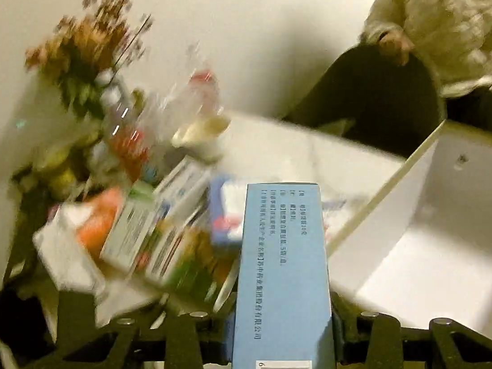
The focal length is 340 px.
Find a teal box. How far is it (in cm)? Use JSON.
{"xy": [282, 346], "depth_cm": 10.3}
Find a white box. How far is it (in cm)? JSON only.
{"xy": [449, 239], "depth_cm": 39.4}
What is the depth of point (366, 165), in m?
0.54
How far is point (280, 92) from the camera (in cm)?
105.9
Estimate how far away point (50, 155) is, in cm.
56.8
